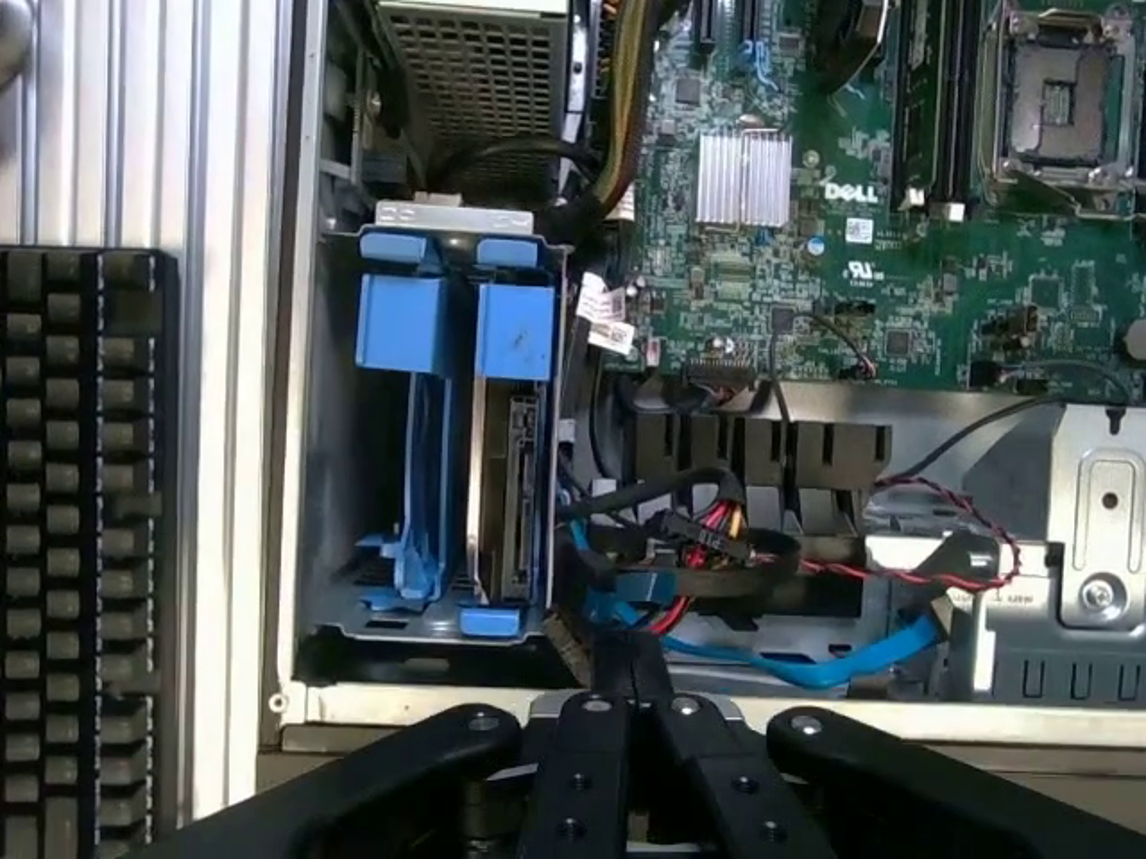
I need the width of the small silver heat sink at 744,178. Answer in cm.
4.3cm
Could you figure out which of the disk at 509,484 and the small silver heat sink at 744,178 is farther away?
the small silver heat sink
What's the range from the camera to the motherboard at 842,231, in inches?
13.5in
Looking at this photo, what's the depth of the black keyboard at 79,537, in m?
0.324m
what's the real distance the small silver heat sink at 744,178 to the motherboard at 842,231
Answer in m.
0.057m
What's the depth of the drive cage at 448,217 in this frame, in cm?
19.9cm
